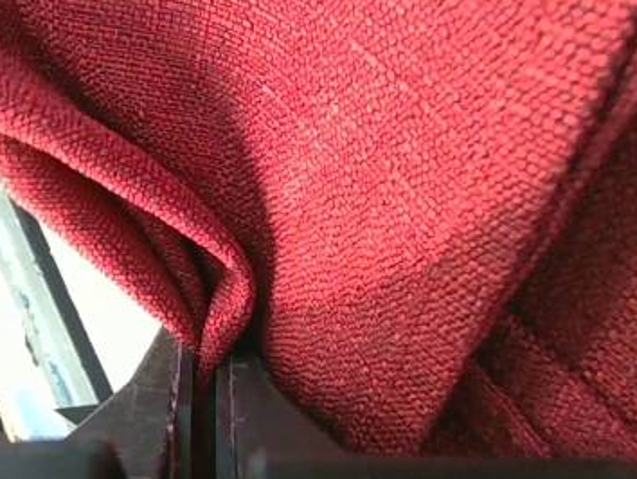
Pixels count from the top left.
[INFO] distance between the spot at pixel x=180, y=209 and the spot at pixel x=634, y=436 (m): 0.070
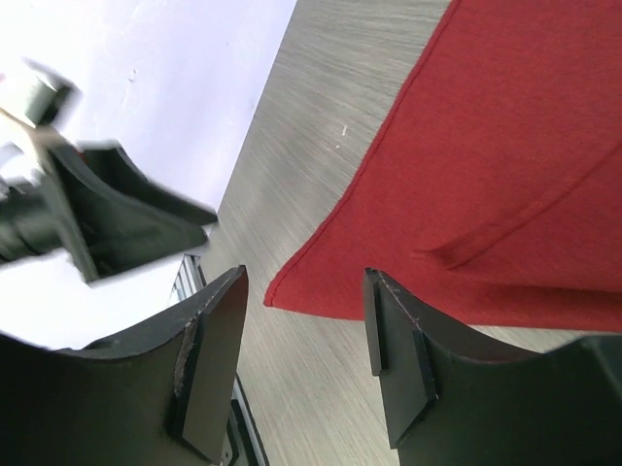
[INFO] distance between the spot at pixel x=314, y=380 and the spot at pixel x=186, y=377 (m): 0.304
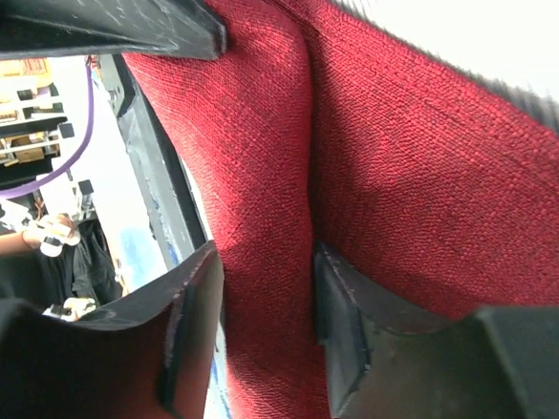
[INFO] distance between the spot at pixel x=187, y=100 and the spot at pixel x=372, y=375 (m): 0.087
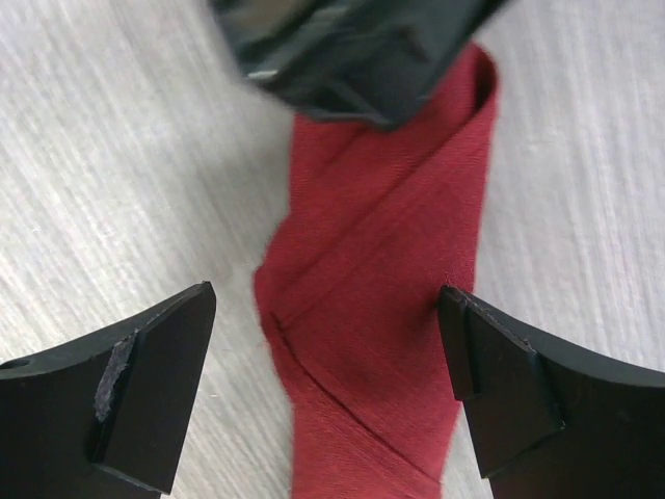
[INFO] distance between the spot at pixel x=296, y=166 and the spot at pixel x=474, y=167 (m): 0.063
